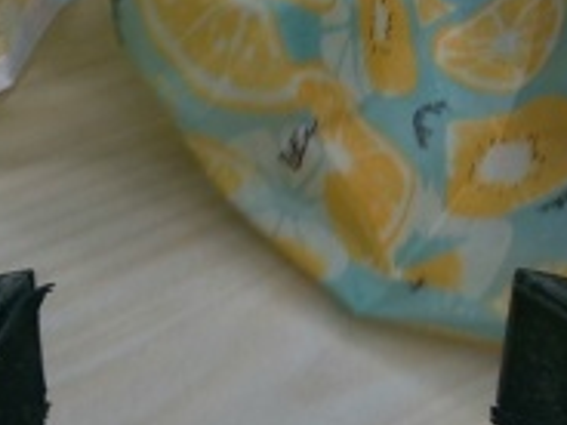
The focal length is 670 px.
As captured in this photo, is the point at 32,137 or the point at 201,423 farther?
the point at 32,137

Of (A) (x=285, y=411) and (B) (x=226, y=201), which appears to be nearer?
(A) (x=285, y=411)

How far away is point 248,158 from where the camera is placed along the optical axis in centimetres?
18.1

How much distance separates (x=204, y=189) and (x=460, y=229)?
7.1 cm

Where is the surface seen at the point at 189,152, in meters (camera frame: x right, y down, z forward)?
(-0.028, -0.018, 0.199)

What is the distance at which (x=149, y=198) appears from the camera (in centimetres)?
18.6

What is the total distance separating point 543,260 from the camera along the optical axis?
0.176 meters

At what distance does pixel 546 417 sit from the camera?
89 mm

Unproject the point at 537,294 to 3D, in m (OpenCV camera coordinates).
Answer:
(0.034, 0.011, 0.092)

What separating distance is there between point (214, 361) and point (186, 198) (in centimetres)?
5.1

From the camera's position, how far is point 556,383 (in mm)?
87

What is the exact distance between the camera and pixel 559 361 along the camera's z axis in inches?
3.41

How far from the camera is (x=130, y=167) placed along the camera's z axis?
0.628 ft

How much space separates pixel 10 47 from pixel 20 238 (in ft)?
0.185

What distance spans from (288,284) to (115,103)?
0.081 meters

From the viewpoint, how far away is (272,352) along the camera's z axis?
163 mm
